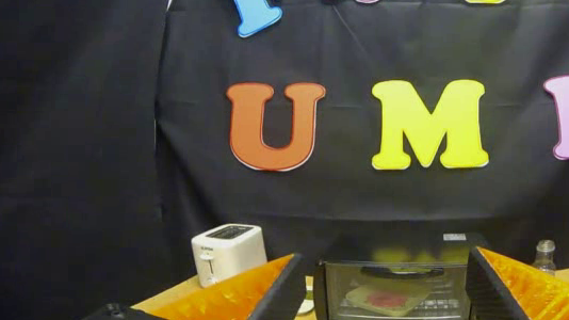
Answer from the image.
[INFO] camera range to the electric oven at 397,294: 55.2 cm
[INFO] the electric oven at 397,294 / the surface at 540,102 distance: 76.7 cm
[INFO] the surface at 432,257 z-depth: 54.6 cm
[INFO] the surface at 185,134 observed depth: 110.7 cm
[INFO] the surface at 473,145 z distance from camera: 86.8 cm
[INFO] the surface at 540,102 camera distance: 78.5 cm
